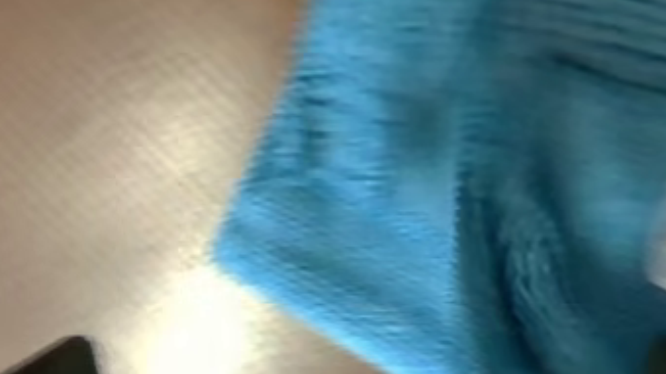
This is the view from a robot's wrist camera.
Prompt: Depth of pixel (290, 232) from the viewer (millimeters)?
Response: 151 millimeters

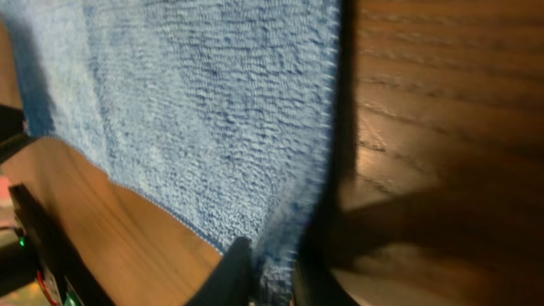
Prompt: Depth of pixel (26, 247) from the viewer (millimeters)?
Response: 393 millimeters

